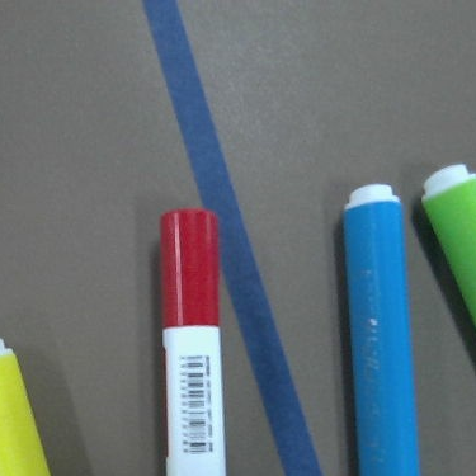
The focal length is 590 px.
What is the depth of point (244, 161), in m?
0.20
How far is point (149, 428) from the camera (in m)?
0.18
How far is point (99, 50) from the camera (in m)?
0.20
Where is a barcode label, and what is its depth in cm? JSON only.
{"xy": [196, 367], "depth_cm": 15.6}
